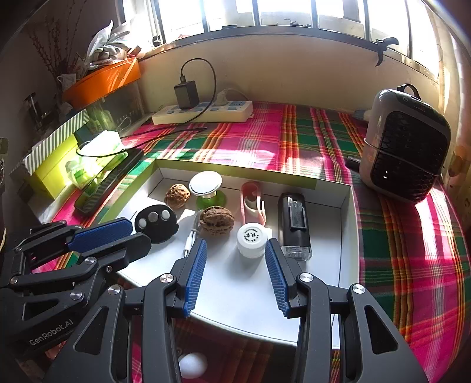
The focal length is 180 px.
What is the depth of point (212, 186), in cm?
17.6
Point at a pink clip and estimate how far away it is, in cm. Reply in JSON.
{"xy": [252, 203], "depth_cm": 17.9}
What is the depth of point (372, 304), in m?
0.051
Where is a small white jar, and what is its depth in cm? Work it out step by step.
Position in the image: (252, 240)
Edges: (245, 257), (257, 223)
Size in the image = sqrt((257 - 245)^2 + (257 - 223)^2) = 36 px
Physical size: about 3.1 cm
Distance = focal length * physical size / size in the image = 180 * 3.1 / 36 = 15.5 cm
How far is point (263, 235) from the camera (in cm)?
14.8
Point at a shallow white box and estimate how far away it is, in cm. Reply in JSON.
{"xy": [347, 223], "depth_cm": 14.2}
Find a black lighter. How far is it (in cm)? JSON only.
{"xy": [294, 225], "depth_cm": 14.7}
